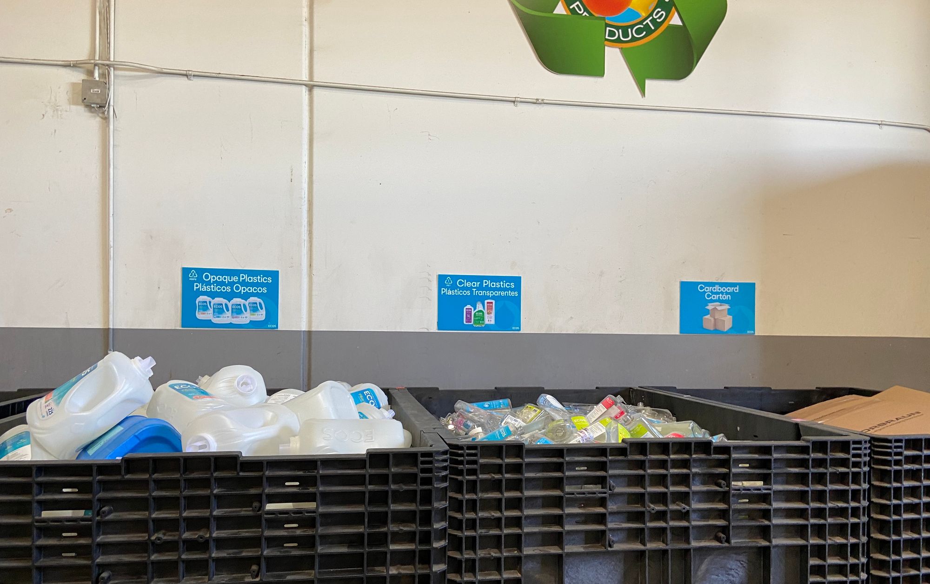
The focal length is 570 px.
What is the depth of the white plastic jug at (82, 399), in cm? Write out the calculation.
Edges: (30, 444), (155, 364)
Real size ≈ 29.6 cm
Apparent size = √((155 − 30)² + (444 − 364)²) = 148 px
Depth = focal length × real size ÷ apparent size = 570 × 29.6 ÷ 148 = 114.0 cm
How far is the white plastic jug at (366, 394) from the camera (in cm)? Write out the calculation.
Edges: (348, 391), (387, 397)
Real size ≈ 11.7 cm
Apparent size = √((387 − 348)² + (397 − 391)²) = 39 px
Depth = focal length × real size ÷ apparent size = 570 × 11.7 ÷ 39 = 171.0 cm
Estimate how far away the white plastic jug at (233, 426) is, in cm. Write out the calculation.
Edges: (182, 431), (298, 431)
Real size ≈ 23.0 cm
Apparent size = 298 − 182 = 116 px
Depth = focal length × real size ÷ apparent size = 570 × 23.0 ÷ 116 = 113.0 cm
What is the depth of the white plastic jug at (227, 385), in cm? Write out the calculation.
Edges: (199, 386), (261, 374)
Real size ≈ 16.5 cm
Apparent size = √((261 − 199)² + (386 − 374)²) = 63 px
Depth = focal length × real size ÷ apparent size = 570 × 16.5 ÷ 63 = 149.3 cm
